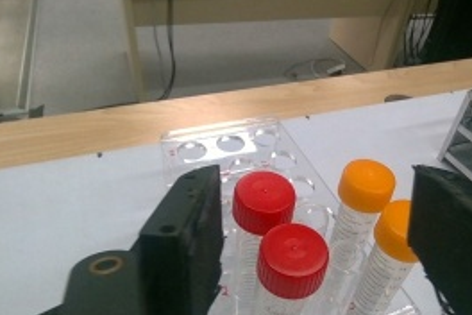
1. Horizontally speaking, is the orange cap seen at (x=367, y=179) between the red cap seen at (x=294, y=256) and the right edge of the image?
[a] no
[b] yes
b
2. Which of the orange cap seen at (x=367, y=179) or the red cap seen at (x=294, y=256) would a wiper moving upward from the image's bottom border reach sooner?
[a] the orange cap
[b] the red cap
b
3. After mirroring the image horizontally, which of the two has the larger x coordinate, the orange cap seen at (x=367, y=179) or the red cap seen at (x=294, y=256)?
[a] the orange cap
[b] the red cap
b
